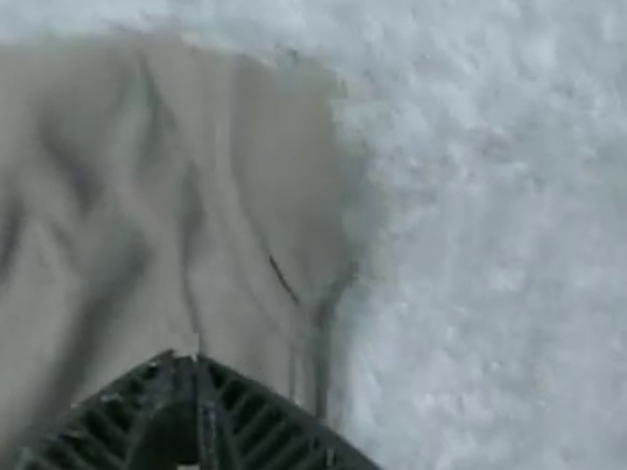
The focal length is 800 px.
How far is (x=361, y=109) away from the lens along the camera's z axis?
0.20 m

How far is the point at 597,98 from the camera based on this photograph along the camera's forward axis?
0.21 m

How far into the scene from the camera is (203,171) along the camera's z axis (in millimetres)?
197

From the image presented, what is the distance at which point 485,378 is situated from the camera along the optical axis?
20.6 cm

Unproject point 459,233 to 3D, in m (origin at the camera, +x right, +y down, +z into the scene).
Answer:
(0.037, 0.000, 0.206)

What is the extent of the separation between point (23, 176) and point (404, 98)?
96mm

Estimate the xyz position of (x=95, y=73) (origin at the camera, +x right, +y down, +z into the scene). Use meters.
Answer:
(-0.053, -0.039, 0.195)

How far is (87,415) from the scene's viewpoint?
4.32 inches

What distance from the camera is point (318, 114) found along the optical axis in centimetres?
20.2

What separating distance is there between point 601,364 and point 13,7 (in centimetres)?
17.1

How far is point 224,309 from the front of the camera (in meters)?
0.20

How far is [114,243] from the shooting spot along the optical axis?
19.5cm

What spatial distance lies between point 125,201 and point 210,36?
0.05m

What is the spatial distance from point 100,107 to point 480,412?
0.12 meters

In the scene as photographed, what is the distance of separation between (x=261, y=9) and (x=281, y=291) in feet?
0.23

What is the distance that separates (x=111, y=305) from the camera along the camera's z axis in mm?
195

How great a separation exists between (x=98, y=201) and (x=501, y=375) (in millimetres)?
110

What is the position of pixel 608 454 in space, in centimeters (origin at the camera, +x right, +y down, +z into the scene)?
(7.4, 5.6, 20.8)
